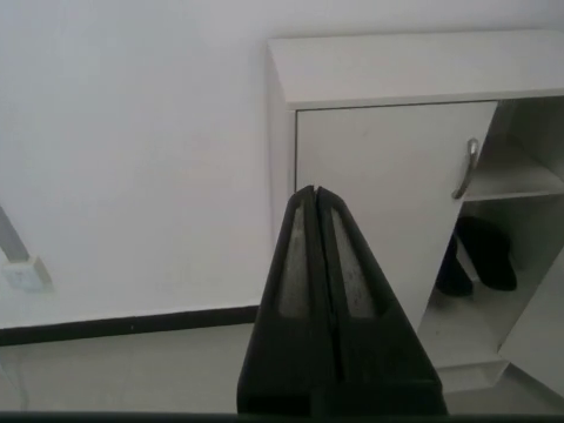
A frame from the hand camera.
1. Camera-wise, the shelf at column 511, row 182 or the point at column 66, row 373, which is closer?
the shelf at column 511, row 182
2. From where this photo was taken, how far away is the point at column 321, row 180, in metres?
0.442 m
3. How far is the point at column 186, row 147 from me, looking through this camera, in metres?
0.698 m
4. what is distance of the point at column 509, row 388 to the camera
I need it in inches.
35.6 in
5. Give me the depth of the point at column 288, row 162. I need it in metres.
0.421 m
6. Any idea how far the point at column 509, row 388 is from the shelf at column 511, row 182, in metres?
0.580 m
